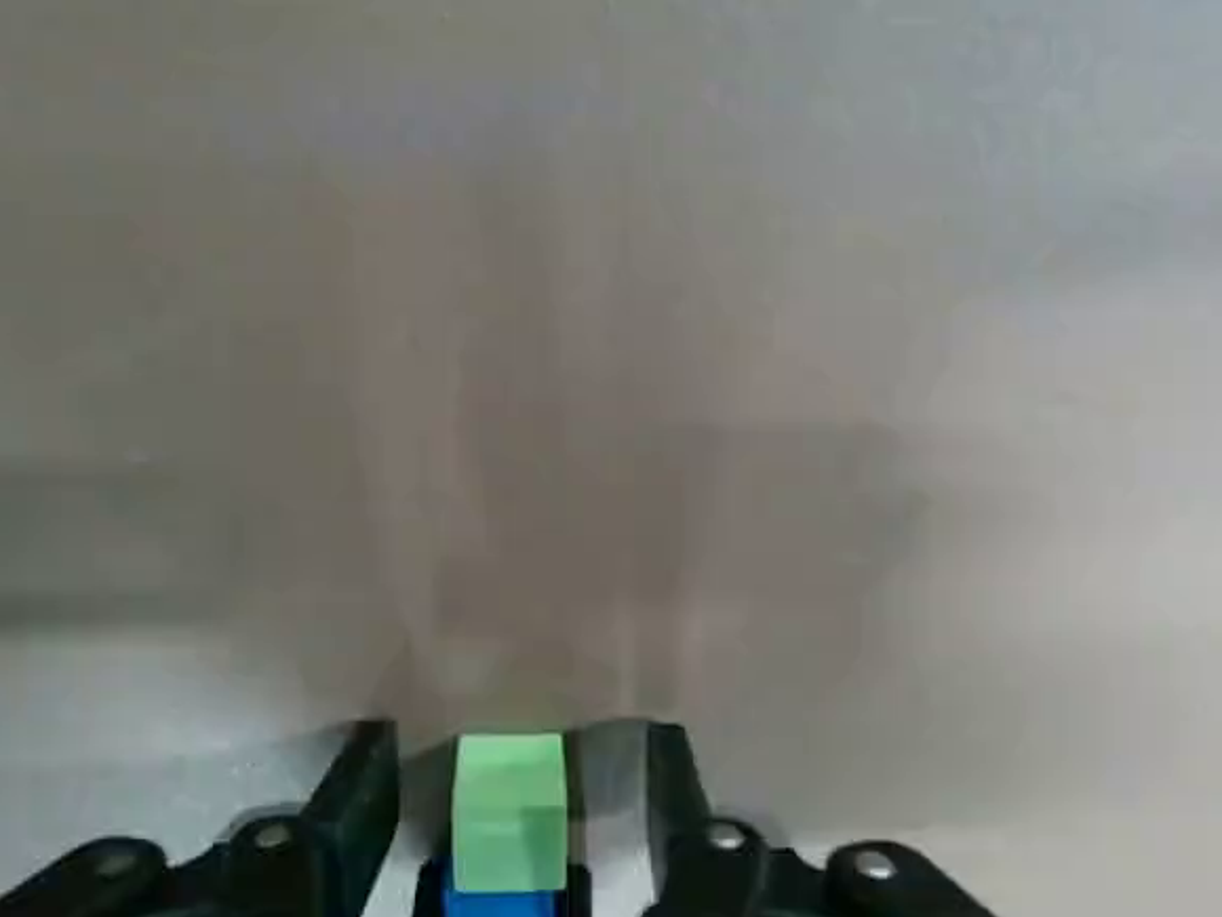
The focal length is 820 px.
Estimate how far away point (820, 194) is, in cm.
12.3
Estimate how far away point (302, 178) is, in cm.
11.7
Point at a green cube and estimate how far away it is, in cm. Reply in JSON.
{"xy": [508, 774], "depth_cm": 14.4}
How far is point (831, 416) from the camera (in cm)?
13.7
